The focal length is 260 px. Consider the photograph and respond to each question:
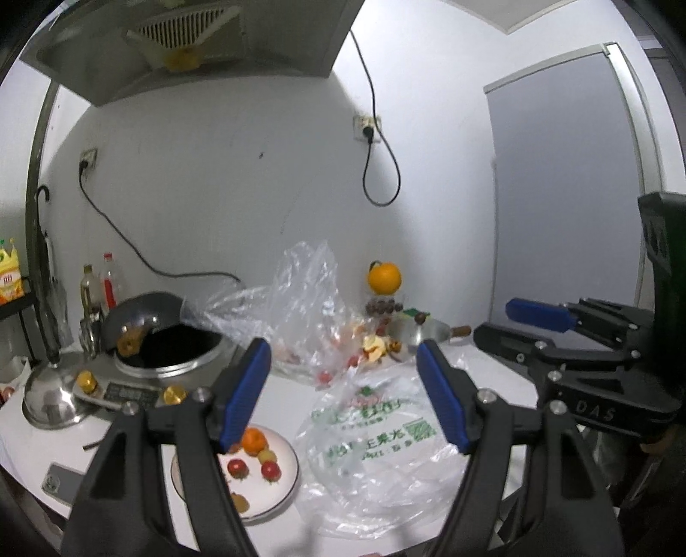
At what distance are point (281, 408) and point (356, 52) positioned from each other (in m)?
1.092

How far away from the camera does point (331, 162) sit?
75.4 centimetres

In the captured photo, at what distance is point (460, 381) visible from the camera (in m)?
0.084

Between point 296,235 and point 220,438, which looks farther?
point 296,235

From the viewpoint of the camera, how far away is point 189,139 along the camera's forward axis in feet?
2.072

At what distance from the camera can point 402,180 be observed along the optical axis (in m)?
0.818

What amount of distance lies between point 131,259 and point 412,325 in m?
0.865

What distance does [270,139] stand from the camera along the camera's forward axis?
0.697 m

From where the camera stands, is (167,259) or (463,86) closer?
(167,259)

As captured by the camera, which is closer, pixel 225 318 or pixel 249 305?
pixel 225 318

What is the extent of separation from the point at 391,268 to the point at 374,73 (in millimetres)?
700

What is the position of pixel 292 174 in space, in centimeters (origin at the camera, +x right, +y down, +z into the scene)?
(-14.6, -30.5, 73.4)

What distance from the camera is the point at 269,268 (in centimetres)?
76.9

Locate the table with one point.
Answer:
[25, 432]

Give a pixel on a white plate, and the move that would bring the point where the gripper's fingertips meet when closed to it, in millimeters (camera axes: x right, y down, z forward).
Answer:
(282, 492), offset (-71, 230, 104)

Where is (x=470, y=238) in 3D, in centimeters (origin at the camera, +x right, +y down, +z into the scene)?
(50.1, -14.8, 92.3)

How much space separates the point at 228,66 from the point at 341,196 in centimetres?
59.6

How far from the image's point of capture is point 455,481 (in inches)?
9.67

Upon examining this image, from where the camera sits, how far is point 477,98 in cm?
83.0
